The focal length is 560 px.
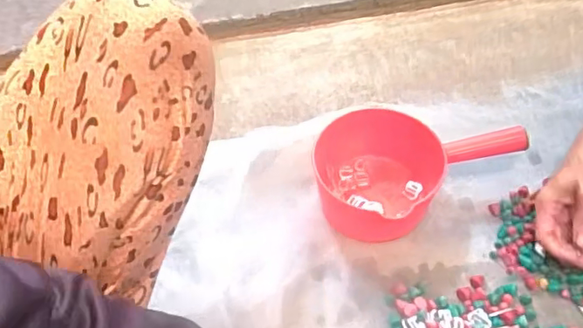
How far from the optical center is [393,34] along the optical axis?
1101 mm

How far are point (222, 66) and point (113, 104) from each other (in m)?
0.74

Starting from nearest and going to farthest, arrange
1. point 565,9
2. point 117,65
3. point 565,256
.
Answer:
point 117,65 → point 565,256 → point 565,9

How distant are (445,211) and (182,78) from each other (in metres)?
0.42

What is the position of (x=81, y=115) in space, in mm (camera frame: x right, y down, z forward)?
(-128, -30, 339)

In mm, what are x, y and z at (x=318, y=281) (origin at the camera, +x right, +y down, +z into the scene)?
(30, 134, 636)

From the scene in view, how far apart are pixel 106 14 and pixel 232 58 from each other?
2.436ft

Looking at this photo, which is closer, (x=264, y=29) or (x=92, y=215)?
(x=92, y=215)

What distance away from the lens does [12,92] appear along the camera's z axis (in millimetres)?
350

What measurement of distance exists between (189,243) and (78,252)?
27.1cm

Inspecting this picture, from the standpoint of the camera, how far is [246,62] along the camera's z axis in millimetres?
1081

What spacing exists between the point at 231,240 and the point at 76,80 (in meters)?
0.30

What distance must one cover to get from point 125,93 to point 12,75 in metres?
0.08

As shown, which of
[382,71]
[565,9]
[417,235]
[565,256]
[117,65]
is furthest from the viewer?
[565,9]

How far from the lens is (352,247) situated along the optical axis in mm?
661

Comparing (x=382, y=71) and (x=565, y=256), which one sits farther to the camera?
(x=382, y=71)

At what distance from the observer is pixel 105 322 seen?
317 mm

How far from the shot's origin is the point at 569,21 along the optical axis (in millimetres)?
1143

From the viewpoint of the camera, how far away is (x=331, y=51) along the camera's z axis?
107.7cm

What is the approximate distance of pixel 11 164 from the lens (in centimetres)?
34.2

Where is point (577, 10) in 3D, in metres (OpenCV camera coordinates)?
(0.584, -0.315, 1.138)

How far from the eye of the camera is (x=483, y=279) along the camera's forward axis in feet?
2.05

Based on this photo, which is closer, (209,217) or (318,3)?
(209,217)
